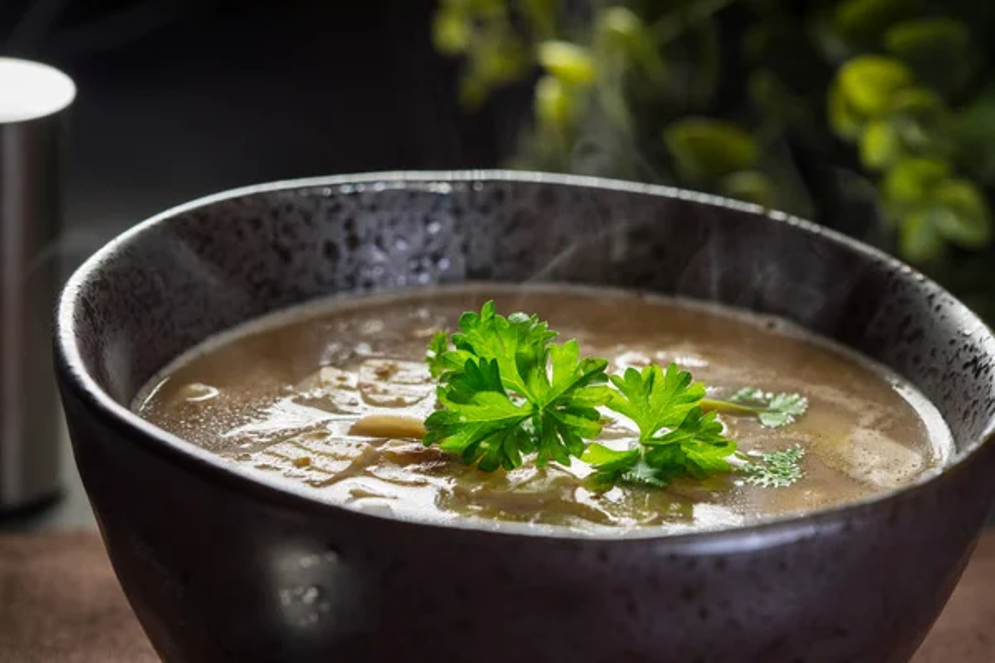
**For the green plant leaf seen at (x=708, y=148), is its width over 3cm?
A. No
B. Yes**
A. No

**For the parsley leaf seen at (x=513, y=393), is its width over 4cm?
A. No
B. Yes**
A. No

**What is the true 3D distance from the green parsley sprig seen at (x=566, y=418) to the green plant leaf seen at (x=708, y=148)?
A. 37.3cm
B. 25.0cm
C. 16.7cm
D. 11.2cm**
B. 25.0cm

